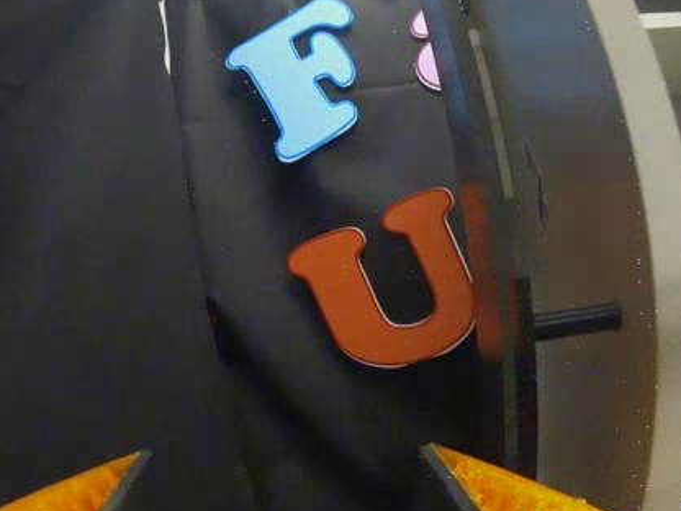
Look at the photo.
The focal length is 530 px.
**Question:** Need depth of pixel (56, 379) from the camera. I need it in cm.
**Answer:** approximately 61.8 cm

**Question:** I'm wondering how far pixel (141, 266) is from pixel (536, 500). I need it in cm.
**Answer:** approximately 78.2 cm

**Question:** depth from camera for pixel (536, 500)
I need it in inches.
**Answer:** approximately 4.5 in

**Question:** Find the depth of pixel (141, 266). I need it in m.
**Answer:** approximately 0.803 m

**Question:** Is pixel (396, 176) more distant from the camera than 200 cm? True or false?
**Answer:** false

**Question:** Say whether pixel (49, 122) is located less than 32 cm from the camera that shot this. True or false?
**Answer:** false

